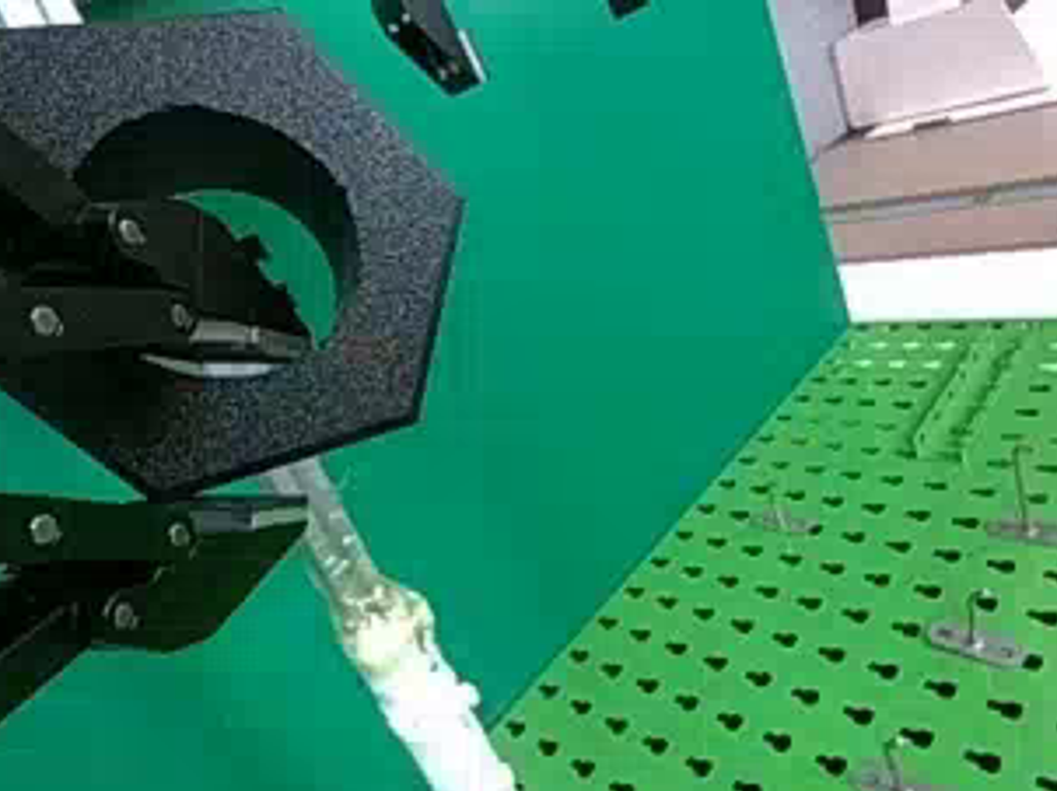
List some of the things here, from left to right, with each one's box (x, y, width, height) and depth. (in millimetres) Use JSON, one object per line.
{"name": "metal pegboard hook", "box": [752, 480, 64, 56], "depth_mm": 868}
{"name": "metal pegboard hook", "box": [928, 588, 98, 80], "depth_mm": 639}

